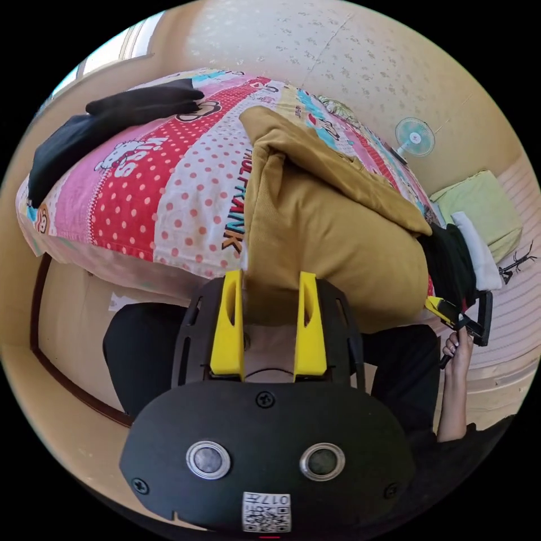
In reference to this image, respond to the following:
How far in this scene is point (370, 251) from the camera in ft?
0.73

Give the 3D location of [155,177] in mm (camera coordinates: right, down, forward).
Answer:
(-144, -122, 140)

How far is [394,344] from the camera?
0.42 metres

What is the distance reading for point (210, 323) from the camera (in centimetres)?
8.0

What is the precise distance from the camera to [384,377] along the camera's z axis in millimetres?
364

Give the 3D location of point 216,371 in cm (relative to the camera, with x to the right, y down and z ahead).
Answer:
(-2.5, 4.2, 6.1)

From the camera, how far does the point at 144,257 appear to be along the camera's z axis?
5.99 inches

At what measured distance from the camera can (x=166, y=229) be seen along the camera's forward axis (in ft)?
0.49

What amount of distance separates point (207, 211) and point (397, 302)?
14.18 inches

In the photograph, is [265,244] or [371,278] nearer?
[265,244]

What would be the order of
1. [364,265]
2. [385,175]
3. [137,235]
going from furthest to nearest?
1. [385,175]
2. [364,265]
3. [137,235]

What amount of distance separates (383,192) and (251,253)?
366mm

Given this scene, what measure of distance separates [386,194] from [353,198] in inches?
6.48

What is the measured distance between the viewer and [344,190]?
23.3 cm

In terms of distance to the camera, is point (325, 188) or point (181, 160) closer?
point (181, 160)

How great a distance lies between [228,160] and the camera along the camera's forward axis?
182 millimetres

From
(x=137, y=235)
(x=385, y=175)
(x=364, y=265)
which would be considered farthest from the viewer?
(x=385, y=175)

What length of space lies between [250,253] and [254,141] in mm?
193

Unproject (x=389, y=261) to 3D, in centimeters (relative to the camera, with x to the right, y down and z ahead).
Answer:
(20.5, -2.8, 23.8)

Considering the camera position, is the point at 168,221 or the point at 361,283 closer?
the point at 168,221

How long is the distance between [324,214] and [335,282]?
9.4 centimetres

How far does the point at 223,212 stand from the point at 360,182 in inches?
10.46

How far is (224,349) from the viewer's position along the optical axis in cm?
6.9
